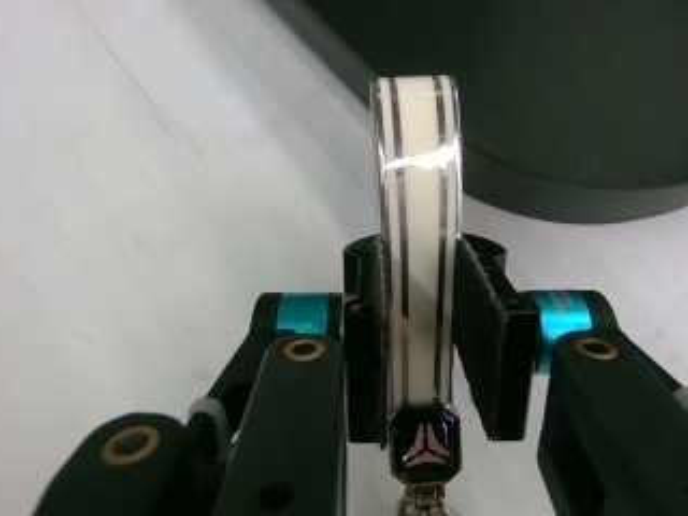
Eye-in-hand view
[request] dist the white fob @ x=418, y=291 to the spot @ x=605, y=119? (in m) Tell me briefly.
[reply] Estimated: 0.103 meters.
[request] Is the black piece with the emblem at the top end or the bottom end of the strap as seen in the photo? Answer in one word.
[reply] Bottom
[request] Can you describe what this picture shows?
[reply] A black robotic gripper with teal parts holds a white striped strap with a dark emblem at its end, above a pale surface with a large dark object behind.
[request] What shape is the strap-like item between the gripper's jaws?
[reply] It is a long, narrow band.
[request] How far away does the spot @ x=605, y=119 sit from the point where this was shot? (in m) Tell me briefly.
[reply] Close to 0.149 meters.
